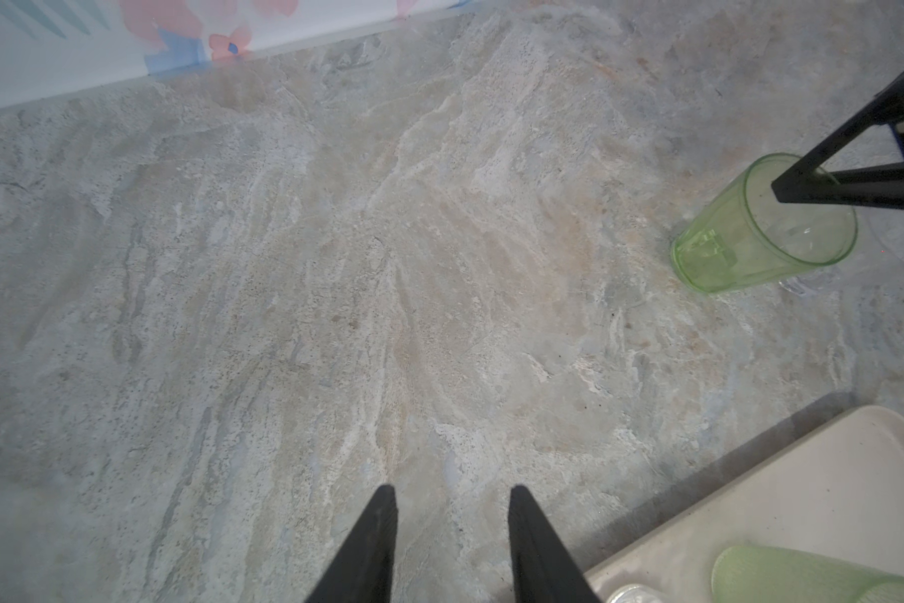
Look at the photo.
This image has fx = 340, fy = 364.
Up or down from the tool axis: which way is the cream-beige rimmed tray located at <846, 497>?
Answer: Go down.
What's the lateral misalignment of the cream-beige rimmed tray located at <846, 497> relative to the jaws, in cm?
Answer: Maybe 28.1 cm right.
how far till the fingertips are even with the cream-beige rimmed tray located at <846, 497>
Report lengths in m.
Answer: 0.094 m more.
